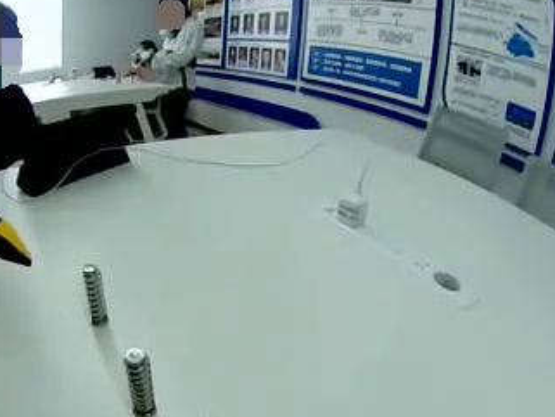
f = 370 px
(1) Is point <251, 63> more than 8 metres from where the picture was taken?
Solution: no
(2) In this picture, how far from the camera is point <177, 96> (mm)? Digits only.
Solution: 2357
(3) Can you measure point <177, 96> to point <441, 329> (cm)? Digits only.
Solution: 236.5
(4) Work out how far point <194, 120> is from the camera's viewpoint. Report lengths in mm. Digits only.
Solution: 4513
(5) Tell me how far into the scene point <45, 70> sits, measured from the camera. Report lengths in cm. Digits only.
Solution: 347.5
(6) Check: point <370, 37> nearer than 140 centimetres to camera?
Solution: no
